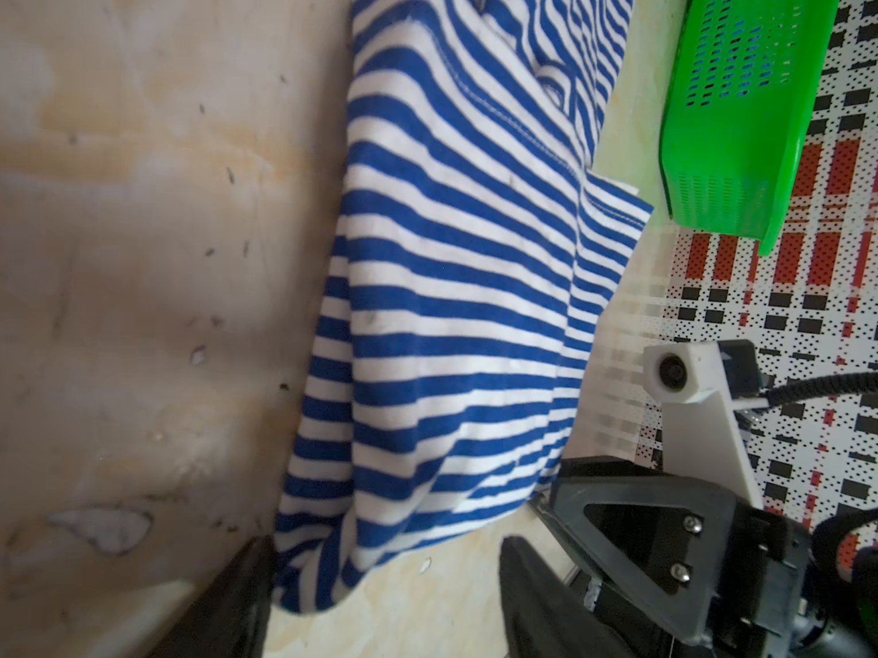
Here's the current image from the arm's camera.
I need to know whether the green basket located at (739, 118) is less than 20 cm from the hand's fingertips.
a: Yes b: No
b
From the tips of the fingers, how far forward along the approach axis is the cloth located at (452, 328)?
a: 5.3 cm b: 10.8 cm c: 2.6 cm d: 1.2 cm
c
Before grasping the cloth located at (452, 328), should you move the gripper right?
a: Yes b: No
a
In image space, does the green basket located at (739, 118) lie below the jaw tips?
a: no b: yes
a
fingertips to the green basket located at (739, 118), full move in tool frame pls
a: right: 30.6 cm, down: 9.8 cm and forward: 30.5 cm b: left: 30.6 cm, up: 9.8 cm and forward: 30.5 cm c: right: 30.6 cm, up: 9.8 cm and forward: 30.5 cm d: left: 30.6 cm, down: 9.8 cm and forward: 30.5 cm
c
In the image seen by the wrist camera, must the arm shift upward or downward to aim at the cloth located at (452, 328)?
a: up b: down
a
